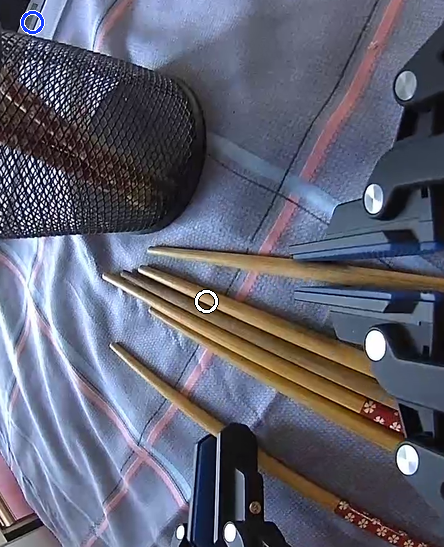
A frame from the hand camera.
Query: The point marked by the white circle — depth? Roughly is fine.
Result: The depth is 6 inches.
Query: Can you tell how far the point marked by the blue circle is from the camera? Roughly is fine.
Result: Approximately 62 inches.
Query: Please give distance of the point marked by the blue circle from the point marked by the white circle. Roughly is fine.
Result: Straight line: 92 inches.
